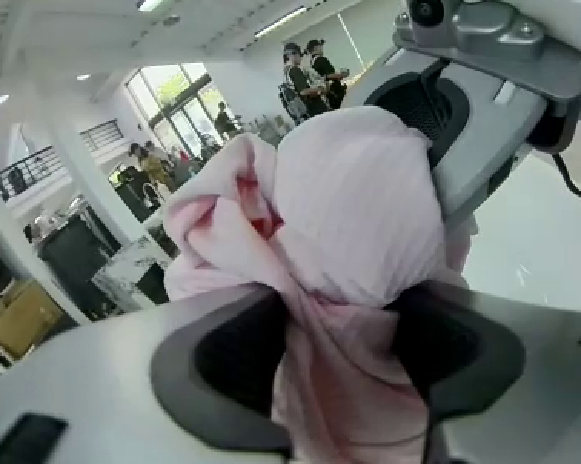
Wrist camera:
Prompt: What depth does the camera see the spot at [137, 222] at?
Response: 2.28 m.

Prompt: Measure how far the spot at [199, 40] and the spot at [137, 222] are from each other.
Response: 3.47 m.

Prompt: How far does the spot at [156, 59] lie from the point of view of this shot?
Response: 2.81 m.

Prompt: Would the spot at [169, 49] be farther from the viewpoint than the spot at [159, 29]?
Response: Yes.

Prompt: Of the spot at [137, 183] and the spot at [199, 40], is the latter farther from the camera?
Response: Yes.

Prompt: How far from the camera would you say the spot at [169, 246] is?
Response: 2.84 m.

